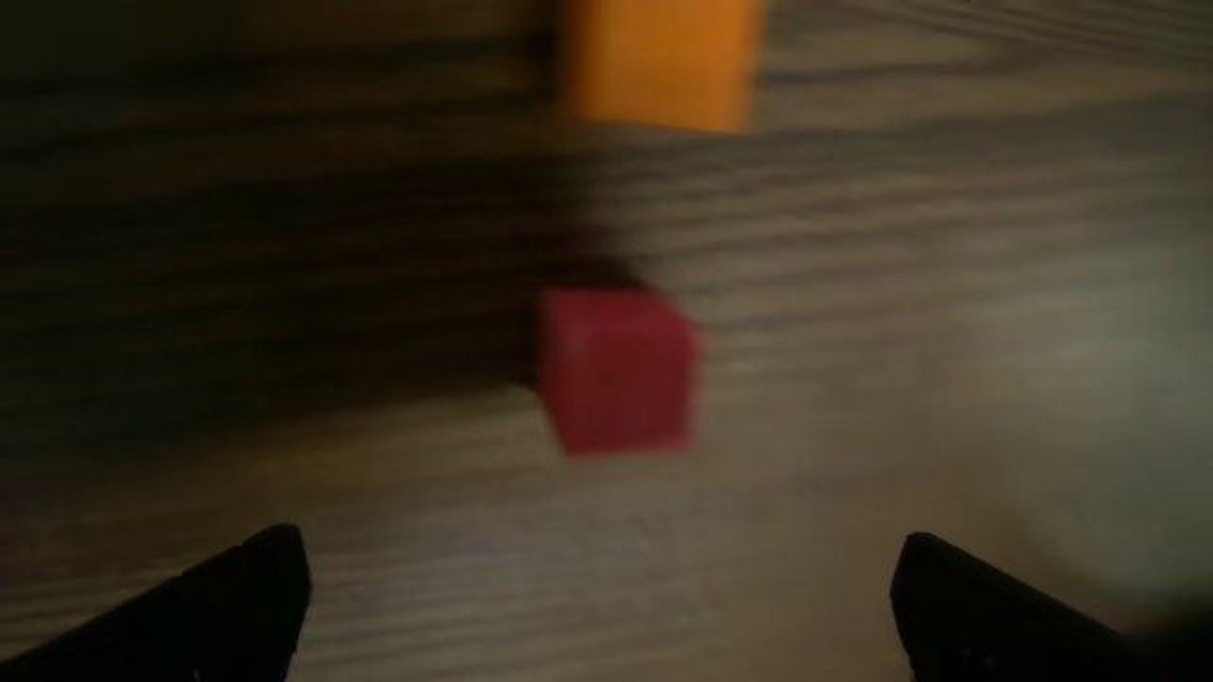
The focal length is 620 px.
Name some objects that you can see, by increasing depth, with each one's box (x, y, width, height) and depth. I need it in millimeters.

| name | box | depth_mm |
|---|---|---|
| orange block | [565, 0, 199, 131] | 94 |
| red cube | [540, 290, 157, 167] | 107 |

